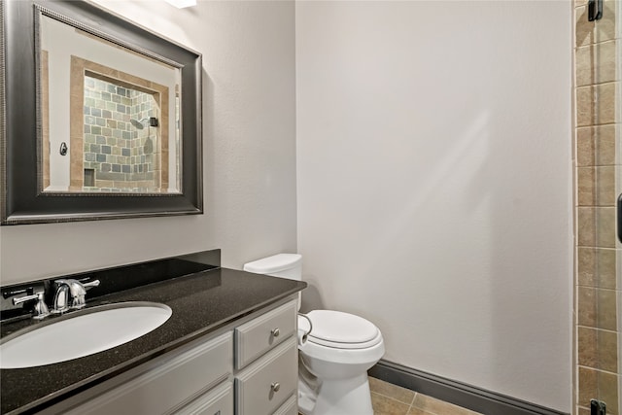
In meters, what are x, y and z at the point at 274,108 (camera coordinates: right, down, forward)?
(-0.24, -0.65, 2.03)

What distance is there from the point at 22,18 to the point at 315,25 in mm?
1677

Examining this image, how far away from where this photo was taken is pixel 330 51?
2100 mm

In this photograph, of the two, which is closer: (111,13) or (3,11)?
(3,11)

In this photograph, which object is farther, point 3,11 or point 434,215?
point 434,215

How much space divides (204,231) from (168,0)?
3.39ft

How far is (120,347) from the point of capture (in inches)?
28.9

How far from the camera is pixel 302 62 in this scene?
7.27 feet

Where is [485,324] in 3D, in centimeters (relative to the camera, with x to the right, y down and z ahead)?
(92, 62, 163)

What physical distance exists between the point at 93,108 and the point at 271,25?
133cm

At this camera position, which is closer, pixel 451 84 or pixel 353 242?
pixel 451 84

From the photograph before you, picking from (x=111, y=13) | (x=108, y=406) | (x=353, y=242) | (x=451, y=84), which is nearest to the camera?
(x=108, y=406)

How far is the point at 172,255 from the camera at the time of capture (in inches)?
54.5

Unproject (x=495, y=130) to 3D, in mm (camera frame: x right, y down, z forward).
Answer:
(953, -397, 1599)

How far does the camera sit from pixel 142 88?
1.27m

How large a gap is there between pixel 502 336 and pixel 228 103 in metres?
1.89

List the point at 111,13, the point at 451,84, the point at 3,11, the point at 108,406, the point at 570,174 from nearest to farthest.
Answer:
the point at 108,406
the point at 3,11
the point at 111,13
the point at 570,174
the point at 451,84

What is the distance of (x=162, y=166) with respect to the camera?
135 cm

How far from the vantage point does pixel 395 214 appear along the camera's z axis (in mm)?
1879

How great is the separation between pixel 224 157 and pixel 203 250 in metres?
0.49

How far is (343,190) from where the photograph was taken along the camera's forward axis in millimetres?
2062

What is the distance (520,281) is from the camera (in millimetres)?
1554

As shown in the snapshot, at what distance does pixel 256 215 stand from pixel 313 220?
48 centimetres
